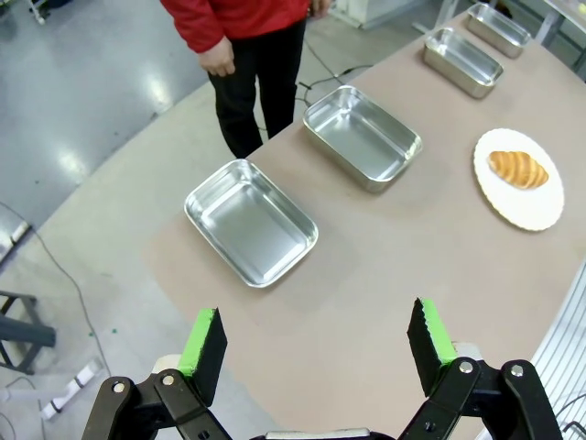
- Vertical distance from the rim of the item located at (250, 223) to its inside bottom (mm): 52
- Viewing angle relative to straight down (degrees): 22
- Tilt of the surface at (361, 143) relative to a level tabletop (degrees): 1
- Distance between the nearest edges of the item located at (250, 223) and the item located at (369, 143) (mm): 97
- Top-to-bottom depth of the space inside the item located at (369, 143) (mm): 52
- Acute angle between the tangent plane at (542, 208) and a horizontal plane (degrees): 6
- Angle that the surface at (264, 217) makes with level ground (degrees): 1
